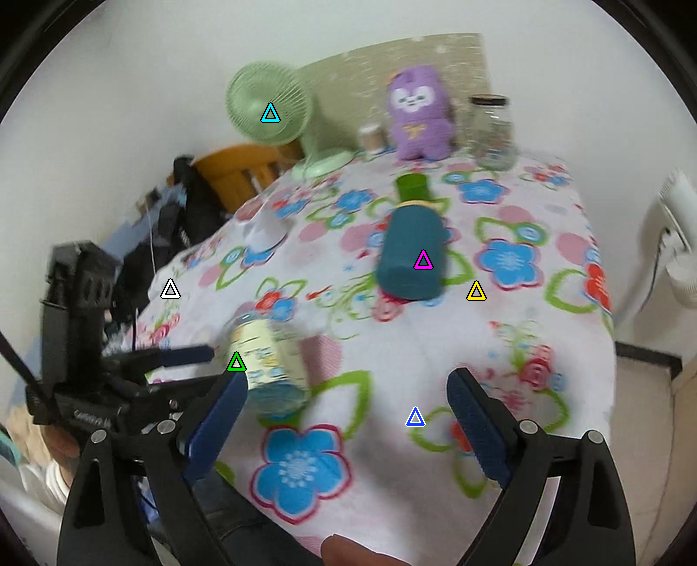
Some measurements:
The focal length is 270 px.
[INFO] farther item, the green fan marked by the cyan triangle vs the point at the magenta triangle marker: the green fan marked by the cyan triangle
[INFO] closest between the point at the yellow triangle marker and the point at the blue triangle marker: the point at the blue triangle marker
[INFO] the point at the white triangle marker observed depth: 46cm
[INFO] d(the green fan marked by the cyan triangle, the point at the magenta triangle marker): 48cm
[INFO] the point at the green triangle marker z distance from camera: 19cm
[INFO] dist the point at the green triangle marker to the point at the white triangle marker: 38cm
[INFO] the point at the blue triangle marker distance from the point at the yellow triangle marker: 14cm
